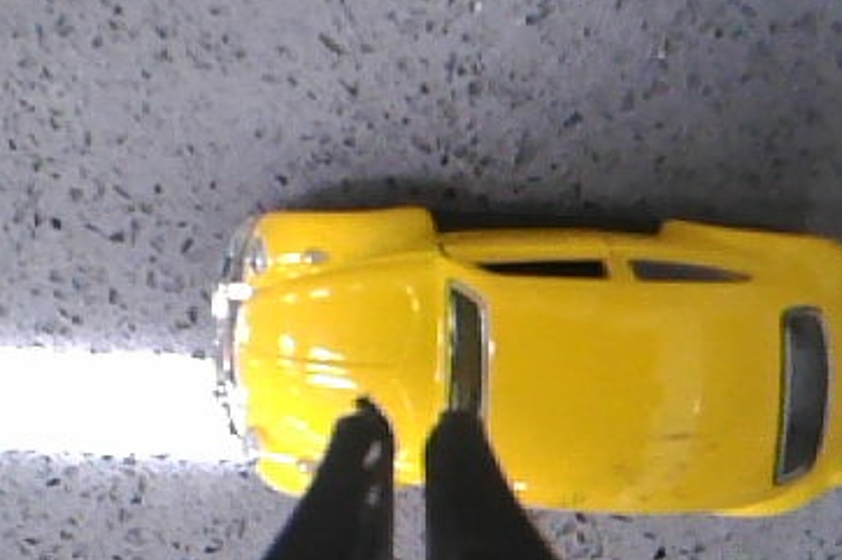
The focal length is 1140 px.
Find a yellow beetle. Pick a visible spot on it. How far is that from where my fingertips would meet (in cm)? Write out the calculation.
Where the fingertips would meet: pixel (403, 495), depth ≈ 11.7 cm
Yellow beetle: pixel (684, 368), depth ≈ 16.3 cm
Ahead = object depth − fingertip depth = 16.3 − 11.7 = 4.6 cm
Right of the fingertips ≈ 4.0 cm
Down from the fingertips ≈ -0.6 cm
Distance = √(ahead² + right² + down²) = √(4.6² + 4.0² + (-0.6)²) = 6.1 cm
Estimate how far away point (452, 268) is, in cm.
17.1
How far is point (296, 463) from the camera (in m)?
0.181
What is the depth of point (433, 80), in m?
0.199
